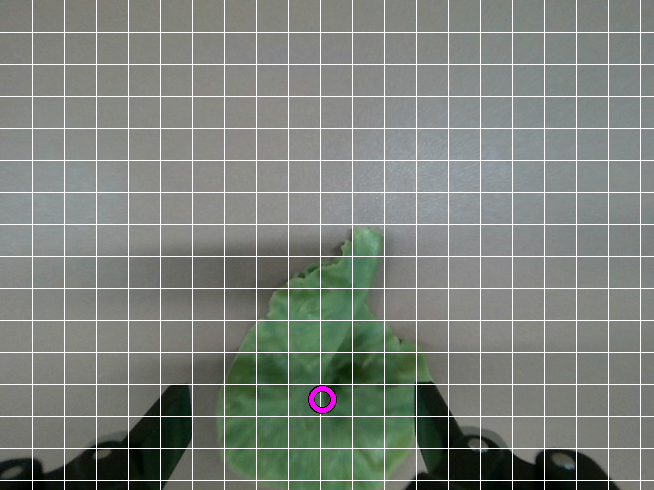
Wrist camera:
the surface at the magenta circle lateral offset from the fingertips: Right by 0.8 cm
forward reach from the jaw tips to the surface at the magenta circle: 2.6 cm
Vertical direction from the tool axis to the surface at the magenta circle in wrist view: Down
